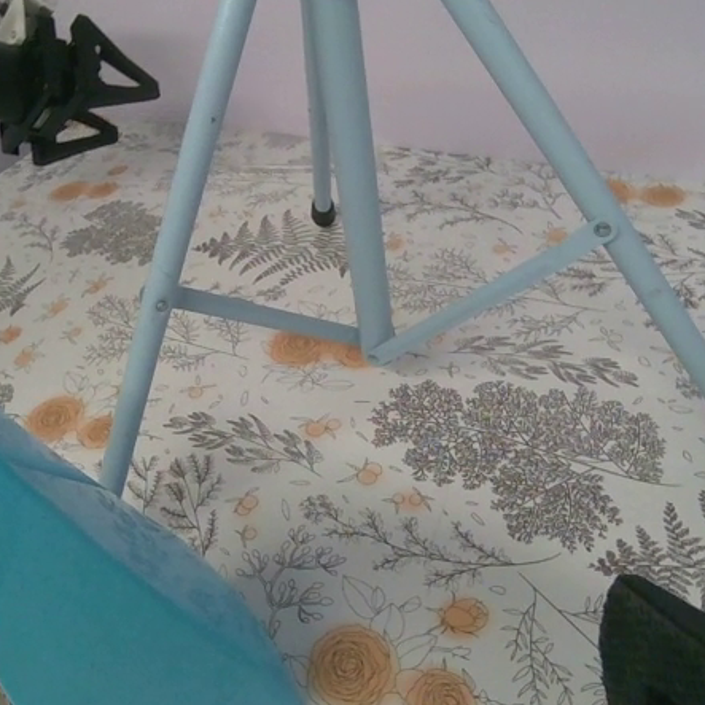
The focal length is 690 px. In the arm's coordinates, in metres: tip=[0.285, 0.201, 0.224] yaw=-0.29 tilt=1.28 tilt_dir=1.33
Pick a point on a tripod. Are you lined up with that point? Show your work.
Tripod: pixel (334, 67)
Spot straight below the gripper: below the picture
Gap right in the picture ~ 0.013 m
Gap up in the picture ~ 0.241 m
Picture right, in the arm's axes = (cos(yaw), sin(yaw)) = (cos(-0.29), sin(-0.29)) = (0.958, -0.286)
Picture up, in the arm's axes = (-sin(yaw), cos(yaw)) = (0.286, 0.958)
Move = gap right * picture right + gap up * picture up = 0.013 * (0.958, -0.286) + 0.241 * (0.286, 0.958) = (0.081, 0.227) m
Goal = tip + move = (0.285, 0.201) + (0.081, 0.227) = (0.366, 0.428) m
Distance to move = sqrt(0.081**2 + 0.227**2) = 0.241 m
Lined up (within 0.02 m)? 0.241 >= 0.02, so no
